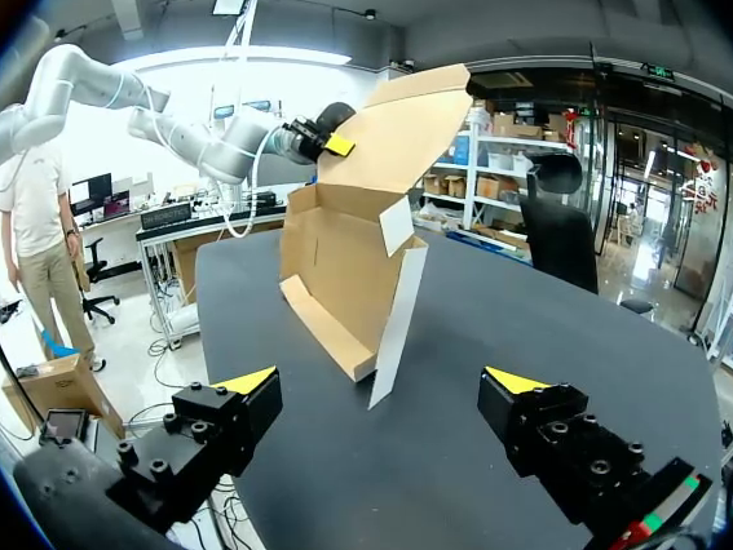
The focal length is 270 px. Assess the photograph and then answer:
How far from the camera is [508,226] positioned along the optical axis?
2.968 meters

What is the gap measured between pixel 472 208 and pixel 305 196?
9.578ft

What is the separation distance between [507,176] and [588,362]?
2.879 meters

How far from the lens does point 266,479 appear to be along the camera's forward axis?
15.4 centimetres

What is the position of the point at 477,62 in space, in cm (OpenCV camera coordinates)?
(142.4, -286.5, 258.0)

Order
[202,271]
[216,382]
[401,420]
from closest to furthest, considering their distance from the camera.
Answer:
[401,420] → [216,382] → [202,271]

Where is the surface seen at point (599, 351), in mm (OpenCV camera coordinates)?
(337, 112, 276)

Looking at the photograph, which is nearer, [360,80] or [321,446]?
[321,446]

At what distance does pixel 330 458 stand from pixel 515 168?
116.38 inches

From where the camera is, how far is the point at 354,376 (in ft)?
0.856

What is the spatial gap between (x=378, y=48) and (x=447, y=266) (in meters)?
4.015

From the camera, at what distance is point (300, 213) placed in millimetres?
403

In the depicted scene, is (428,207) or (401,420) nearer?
(401,420)

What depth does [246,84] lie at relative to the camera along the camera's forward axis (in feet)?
7.918

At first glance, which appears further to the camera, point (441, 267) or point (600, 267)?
point (600, 267)

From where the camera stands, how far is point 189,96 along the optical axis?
83.03 inches

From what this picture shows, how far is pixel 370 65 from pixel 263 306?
400.9 cm

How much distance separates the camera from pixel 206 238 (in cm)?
135.5

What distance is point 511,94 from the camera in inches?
124.54

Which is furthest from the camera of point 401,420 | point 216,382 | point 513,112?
point 513,112

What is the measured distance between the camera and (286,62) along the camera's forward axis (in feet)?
8.324

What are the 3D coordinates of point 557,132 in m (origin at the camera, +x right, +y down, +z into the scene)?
(1.721, -1.328, 1.774)

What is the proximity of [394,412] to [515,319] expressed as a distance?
258 millimetres
